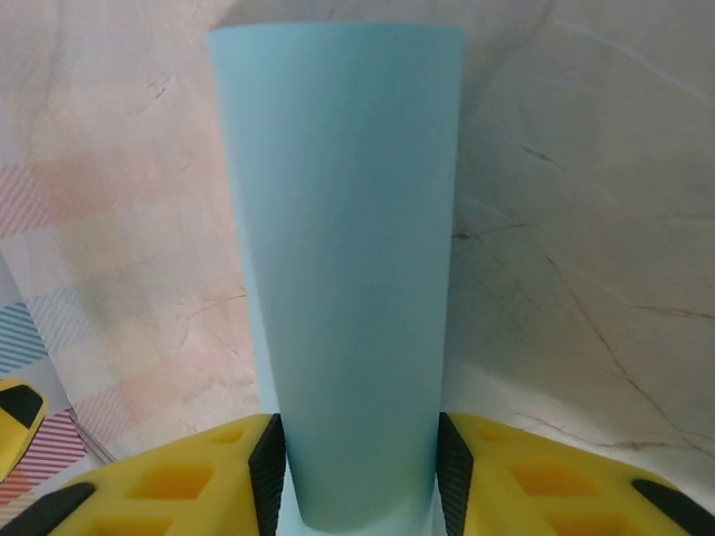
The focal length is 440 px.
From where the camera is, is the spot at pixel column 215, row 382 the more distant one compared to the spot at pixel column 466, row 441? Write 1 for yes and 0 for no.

1

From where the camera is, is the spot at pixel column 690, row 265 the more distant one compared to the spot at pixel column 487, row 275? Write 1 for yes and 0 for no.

0

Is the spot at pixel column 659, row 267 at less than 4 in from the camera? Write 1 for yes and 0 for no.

1

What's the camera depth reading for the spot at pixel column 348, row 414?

3.0 in

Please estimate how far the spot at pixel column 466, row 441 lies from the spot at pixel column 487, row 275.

1.5 in

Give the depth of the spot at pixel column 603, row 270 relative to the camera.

3.1 in

